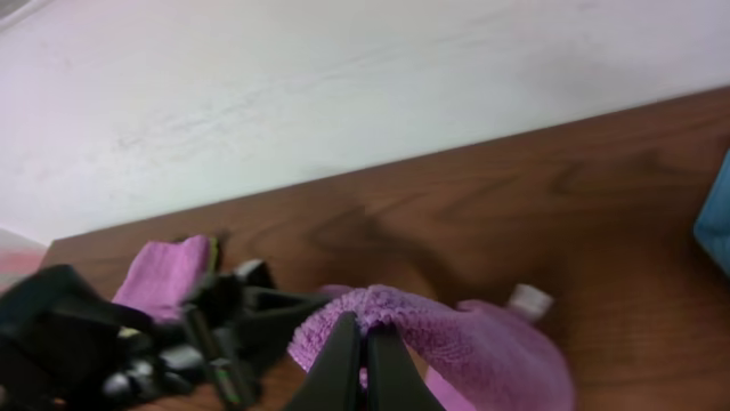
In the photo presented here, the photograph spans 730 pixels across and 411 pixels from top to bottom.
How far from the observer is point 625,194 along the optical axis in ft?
1.294

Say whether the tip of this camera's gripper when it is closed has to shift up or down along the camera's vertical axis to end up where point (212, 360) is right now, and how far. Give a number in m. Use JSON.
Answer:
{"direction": "down", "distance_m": 0.075}

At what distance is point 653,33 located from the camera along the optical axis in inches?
15.39

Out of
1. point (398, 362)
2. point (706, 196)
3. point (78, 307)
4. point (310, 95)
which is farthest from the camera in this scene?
point (310, 95)

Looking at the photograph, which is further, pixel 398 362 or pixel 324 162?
pixel 324 162

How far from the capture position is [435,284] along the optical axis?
1.409 ft

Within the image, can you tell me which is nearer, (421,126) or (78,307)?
(78,307)

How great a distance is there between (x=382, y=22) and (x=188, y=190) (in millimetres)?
467

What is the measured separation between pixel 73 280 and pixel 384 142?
15.77 inches

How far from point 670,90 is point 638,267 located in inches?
9.35

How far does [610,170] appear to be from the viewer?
414 mm

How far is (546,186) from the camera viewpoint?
43.6 cm

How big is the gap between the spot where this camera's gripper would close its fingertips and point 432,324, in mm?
20

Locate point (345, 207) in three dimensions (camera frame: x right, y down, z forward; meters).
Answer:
(-0.024, 0.005, 0.547)

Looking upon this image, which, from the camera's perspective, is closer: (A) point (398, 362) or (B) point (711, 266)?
(A) point (398, 362)

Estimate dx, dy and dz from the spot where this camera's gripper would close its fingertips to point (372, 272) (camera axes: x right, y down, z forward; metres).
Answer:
(0.014, 0.052, 0.377)

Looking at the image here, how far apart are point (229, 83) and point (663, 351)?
54.6 centimetres

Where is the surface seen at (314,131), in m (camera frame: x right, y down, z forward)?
(-0.069, -0.105, 0.539)

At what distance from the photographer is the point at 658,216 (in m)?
0.370

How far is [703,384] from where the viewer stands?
296 millimetres

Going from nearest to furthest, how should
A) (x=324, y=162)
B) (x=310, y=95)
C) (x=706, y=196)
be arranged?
(x=706, y=196)
(x=310, y=95)
(x=324, y=162)

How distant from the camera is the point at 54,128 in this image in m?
0.577

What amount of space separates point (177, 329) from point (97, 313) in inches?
2.09

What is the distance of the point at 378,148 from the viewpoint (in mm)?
555

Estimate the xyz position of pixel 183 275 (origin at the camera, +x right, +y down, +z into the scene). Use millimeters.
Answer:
(-269, 108, 556)

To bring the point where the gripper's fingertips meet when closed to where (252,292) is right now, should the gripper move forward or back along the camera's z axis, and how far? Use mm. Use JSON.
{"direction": "forward", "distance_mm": 201}

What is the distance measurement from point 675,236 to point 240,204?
0.597 metres
